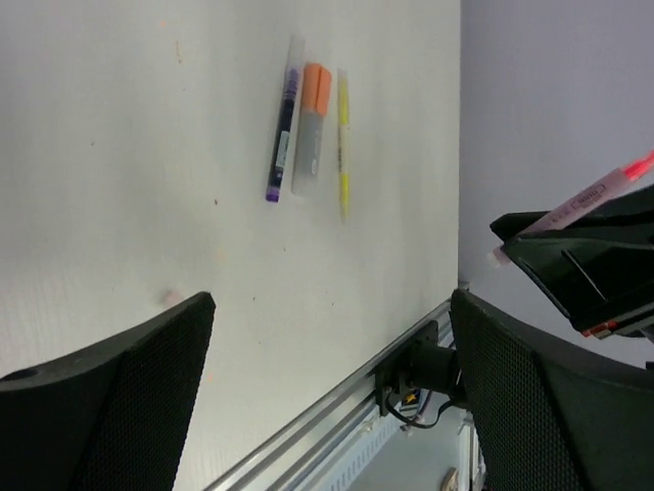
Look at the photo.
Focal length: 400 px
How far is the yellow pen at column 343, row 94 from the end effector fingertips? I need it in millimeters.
Estimated at 305 mm.
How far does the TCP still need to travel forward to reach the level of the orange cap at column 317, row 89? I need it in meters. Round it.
About 0.25 m along the axis.
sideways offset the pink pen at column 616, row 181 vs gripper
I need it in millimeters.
From here, 143 mm to the right.
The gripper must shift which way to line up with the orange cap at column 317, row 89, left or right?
Easy: left.
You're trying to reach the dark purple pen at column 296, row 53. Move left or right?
Left, I think.
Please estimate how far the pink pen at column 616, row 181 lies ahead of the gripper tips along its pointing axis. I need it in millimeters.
Approx. 70 mm.
